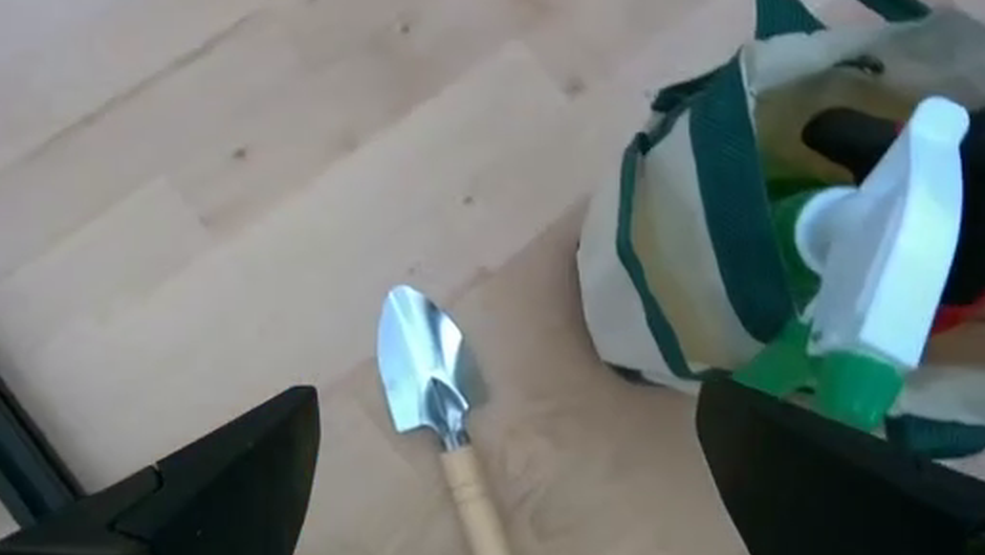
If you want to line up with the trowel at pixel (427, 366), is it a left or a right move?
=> Left
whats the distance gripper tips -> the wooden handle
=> 19.8 cm
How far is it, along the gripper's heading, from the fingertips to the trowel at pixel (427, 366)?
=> 17.6 cm
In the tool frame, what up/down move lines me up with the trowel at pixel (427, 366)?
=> Down 8.1 cm
